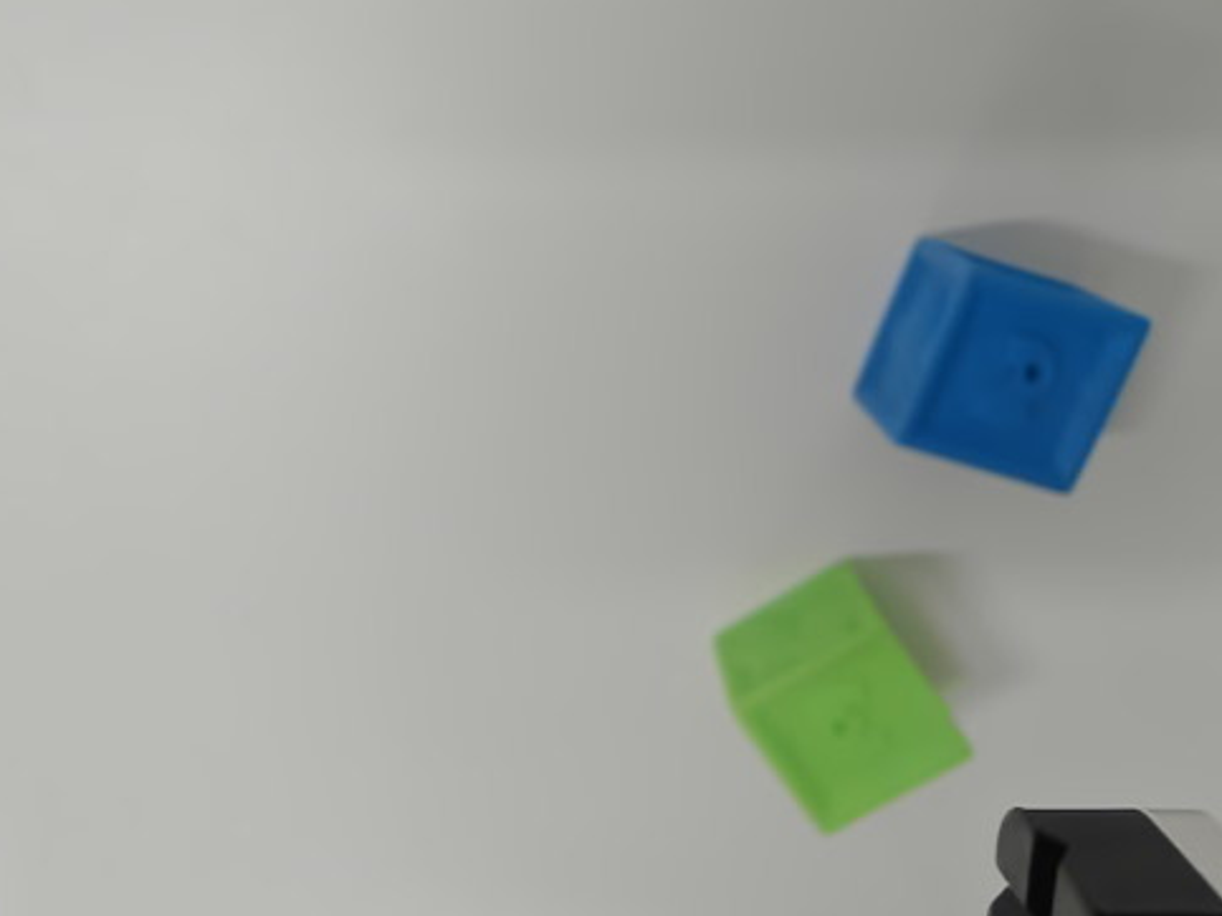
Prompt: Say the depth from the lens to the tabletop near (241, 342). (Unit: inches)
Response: It's about 16.6 in away.

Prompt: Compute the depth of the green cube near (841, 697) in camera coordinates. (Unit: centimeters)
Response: Maybe 39.9 cm.

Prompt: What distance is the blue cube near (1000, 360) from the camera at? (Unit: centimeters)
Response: It's roughly 36.3 cm from the lens.

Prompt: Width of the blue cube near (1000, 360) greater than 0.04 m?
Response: yes

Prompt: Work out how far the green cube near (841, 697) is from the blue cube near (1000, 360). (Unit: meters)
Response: About 0.113 m.

